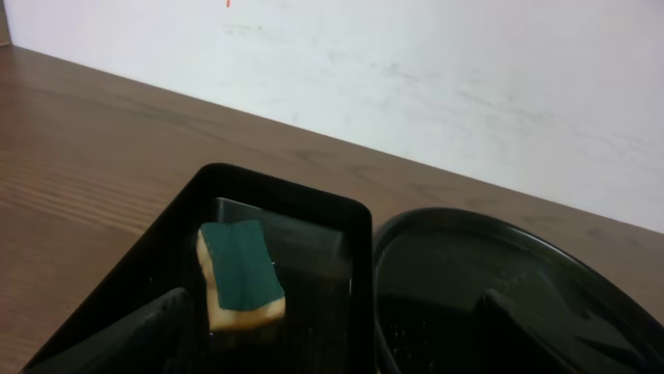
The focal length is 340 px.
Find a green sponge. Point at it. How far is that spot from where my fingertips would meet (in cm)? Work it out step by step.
Where the fingertips would meet: pixel (331, 307), depth ≈ 9.5 cm
Green sponge: pixel (250, 289), depth ≈ 25.2 cm
Ahead = object depth − fingertip depth = 25.2 − 9.5 = 15.7 cm
Right of the fingertips ≈ -6.2 cm
Down from the fingertips ≈ 4.2 cm
Straight-line distance = √(ahead² + right² + down²) = √(15.7² + (-6.2)² + 4.2²) = 17.4 cm
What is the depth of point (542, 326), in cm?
7.1
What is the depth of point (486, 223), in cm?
47.6
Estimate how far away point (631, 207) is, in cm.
68.5
